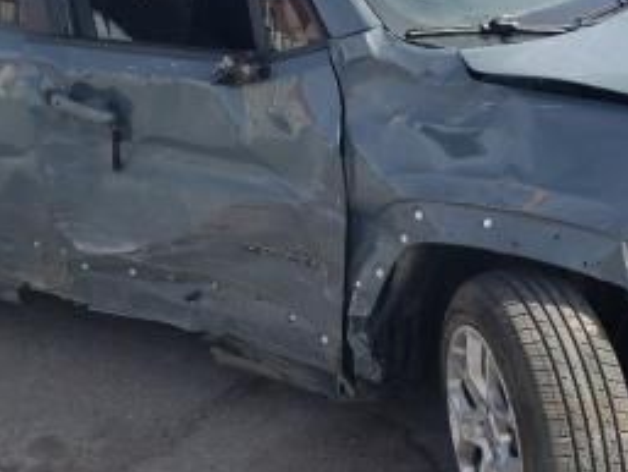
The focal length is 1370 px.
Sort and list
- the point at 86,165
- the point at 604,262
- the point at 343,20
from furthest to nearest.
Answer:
the point at 86,165, the point at 343,20, the point at 604,262

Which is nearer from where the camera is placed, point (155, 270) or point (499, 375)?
point (499, 375)

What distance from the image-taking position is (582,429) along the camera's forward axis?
9.94ft

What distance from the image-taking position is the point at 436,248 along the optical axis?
3397mm

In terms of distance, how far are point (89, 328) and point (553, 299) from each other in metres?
2.62

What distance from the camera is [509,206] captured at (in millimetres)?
3148

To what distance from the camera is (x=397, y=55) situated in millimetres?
3452

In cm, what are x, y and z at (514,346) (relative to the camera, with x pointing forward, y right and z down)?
(310, 46, 25)

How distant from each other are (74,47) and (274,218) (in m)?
0.97

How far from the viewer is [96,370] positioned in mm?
4926

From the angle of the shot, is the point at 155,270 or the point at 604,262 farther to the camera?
the point at 155,270

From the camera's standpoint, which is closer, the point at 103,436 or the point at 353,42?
the point at 353,42

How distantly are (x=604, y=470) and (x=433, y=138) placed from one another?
0.89 metres

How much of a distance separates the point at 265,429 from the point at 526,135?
5.22 ft

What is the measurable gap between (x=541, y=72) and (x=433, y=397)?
1.53 metres

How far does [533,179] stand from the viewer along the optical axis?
3112 millimetres

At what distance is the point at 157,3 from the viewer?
4142 mm

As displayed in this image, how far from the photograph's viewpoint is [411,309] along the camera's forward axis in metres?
3.54

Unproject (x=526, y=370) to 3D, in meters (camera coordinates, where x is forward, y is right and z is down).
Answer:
(3.07, 0.48, 0.30)

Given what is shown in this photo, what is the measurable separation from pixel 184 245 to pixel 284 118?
0.59m

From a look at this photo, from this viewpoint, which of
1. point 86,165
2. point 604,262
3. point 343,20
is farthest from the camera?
point 86,165

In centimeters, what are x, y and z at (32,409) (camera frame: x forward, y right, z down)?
(465, -93, 57)

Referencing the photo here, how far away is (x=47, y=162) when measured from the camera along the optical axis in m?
4.38
